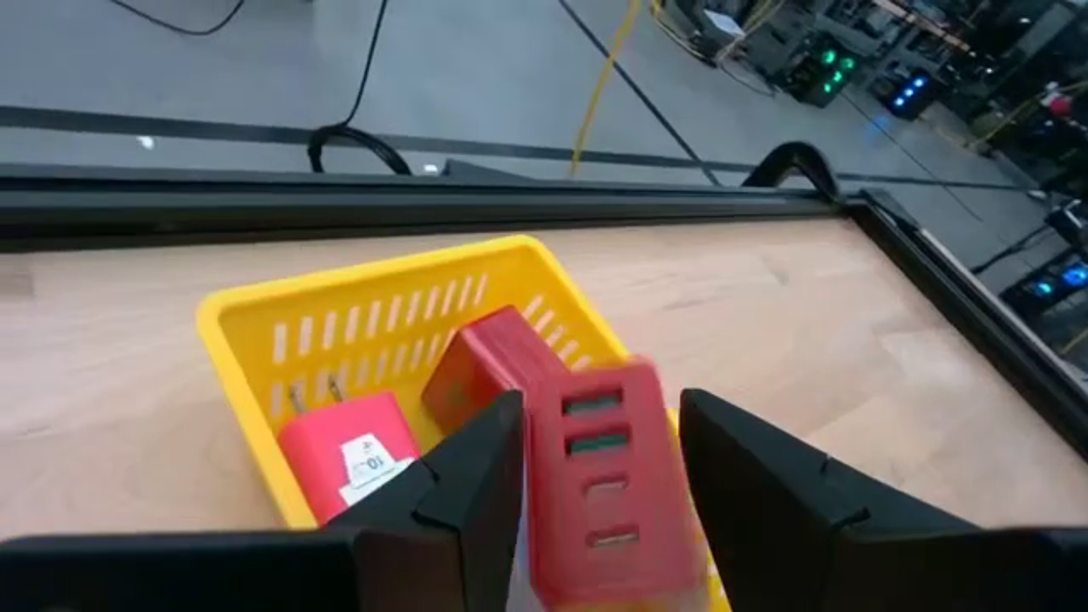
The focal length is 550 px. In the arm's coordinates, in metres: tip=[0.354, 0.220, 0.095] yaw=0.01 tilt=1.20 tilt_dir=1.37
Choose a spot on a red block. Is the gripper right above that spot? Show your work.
Red block: at (614, 551)
Where the gripper would land: (599, 408)
Error right in the picture ≈ -0.002 m
Error up in the picture ≈ -0.030 m
Picture right, in the arm's axes = (cos(yaw), sin(yaw)) = (cos(0.01), sin(0.01)) = (1.000, 0.010)
Picture up, in the arm's axes = (-sin(yaw), cos(yaw)) = (-0.010, 1.000)
Move = error right × picture right + error up × picture up = -0.002 × (1.000, 0.010) + (-0.030) × (-0.010, 1.000) = (-0.002, -0.030) m
Goal = tip + move = (0.354, 0.220) + (-0.002, -0.030) = (0.352, 0.190) m
Distance to move = √((-0.002)² + (-0.030)²) = 0.030 m
Lined up (within 0.02 m)? 0.030 ≥ 0.02, so no
